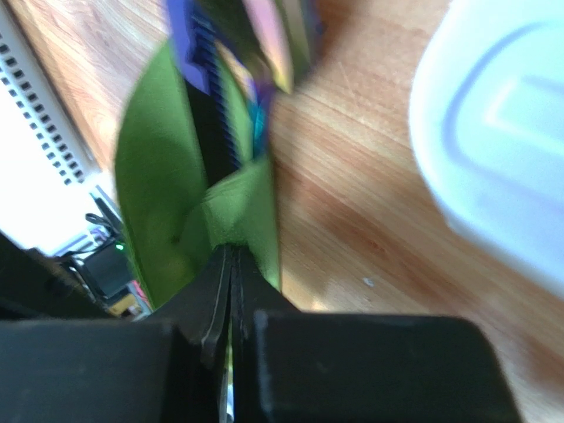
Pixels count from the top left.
<question>If every pixel's y were replaced by height minus y, which side would the blue-purple stick @ [184, 40] land on, left or right?
(A) left
(B) right</question>
<answer>A</answer>
<question>If pixel rows were numbered from the bottom of the photo upward, which of the slender dark utensils @ [210, 132] or the blue-purple stick @ [184, 40] would sit on a higher-numbered row?
(A) the slender dark utensils
(B) the blue-purple stick</question>
<answer>B</answer>
